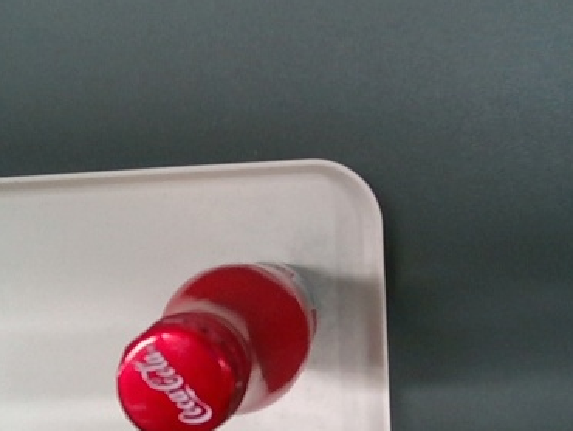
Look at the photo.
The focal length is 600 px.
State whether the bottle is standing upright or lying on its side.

Standing upright

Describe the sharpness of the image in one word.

Soft

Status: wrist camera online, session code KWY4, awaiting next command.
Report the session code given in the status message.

KWY4

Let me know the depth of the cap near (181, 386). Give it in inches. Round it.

6

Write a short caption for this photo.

Bottle on a pale tray, from above

